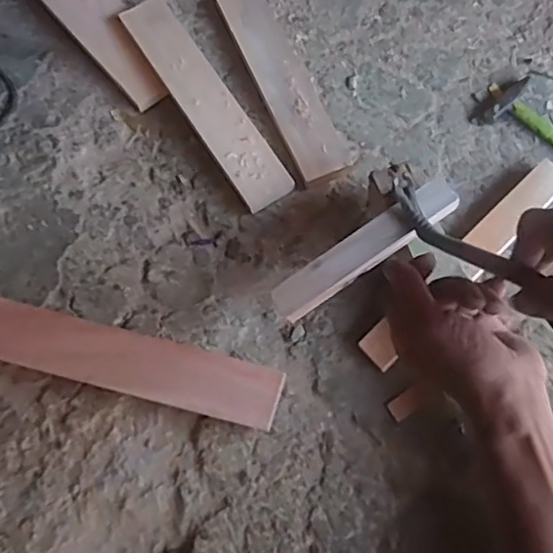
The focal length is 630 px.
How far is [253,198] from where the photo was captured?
78.0 centimetres

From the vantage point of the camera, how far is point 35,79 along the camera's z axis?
0.912 meters

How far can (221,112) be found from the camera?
0.815m

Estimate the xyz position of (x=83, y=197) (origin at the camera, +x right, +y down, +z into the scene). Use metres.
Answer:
(-0.242, -0.105, 0.845)

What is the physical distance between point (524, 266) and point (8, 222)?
66.3 cm

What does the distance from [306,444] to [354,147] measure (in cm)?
37.3

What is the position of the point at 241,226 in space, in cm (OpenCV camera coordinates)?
(-4.1, -6.5, 80.3)

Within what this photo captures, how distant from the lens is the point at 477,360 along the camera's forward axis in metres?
0.394

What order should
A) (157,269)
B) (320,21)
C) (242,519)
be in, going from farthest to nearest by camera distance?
1. (320,21)
2. (157,269)
3. (242,519)

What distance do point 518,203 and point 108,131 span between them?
54.9cm

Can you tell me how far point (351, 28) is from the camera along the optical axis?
883mm

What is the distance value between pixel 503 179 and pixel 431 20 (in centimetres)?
27.3

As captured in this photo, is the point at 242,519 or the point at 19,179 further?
the point at 19,179

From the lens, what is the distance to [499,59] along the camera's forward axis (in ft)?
2.761

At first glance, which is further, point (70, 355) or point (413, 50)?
point (413, 50)

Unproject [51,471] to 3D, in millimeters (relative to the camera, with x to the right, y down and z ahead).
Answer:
(-234, 203, 747)

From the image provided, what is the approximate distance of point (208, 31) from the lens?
90.5 cm

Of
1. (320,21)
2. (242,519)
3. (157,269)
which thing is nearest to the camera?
(242,519)

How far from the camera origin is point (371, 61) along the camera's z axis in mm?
861

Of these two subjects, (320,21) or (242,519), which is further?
(320,21)

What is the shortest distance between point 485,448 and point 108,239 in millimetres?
567

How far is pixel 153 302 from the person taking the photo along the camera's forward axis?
782 millimetres

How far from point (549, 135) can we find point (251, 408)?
0.511 meters
